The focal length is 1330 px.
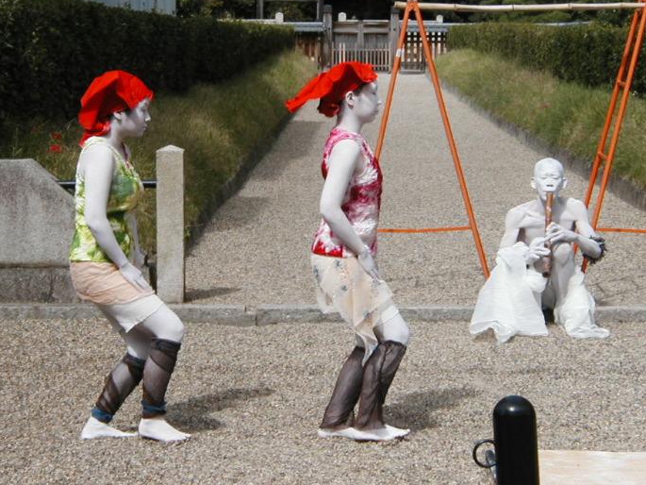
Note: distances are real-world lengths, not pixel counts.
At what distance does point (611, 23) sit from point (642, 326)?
16133 millimetres

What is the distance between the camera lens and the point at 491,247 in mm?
11216

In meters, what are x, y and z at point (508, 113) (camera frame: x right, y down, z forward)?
(3.01, -2.09, 21.55)

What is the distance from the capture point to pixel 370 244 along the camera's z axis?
563 centimetres

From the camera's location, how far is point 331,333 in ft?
26.5

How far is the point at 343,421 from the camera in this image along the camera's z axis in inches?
228

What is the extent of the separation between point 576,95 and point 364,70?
13.6 m

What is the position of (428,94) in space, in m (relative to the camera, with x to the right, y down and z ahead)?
(2.37, -3.32, 29.88)

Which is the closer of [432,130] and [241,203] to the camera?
[241,203]

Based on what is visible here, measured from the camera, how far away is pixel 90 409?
6.37 meters

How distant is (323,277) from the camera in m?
5.57

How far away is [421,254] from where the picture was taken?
1099 centimetres

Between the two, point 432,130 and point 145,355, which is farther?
point 432,130

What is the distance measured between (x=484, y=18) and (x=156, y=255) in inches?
1609

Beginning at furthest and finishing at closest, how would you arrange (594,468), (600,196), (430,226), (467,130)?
1. (467,130)
2. (430,226)
3. (600,196)
4. (594,468)

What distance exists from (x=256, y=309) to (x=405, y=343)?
2.79 meters

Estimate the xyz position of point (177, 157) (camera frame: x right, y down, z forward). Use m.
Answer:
(-0.93, -0.54, 8.50)

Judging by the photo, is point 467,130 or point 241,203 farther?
point 467,130

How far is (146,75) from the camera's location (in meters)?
16.6

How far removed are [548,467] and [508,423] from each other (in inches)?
95.9

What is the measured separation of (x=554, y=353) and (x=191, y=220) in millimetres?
4827

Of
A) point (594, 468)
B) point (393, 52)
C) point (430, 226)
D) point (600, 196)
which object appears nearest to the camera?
point (594, 468)

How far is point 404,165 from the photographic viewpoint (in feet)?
57.1
